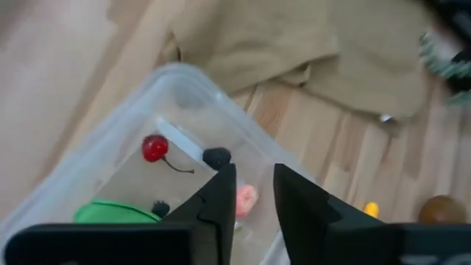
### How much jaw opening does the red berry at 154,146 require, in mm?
22 millimetres

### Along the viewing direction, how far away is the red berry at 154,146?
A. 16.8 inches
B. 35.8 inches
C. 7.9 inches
C. 7.9 inches

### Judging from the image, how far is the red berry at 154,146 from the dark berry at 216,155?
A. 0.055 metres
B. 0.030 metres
A. 0.055 metres

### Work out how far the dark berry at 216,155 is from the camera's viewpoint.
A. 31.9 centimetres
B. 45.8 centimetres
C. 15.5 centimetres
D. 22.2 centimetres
D. 22.2 centimetres

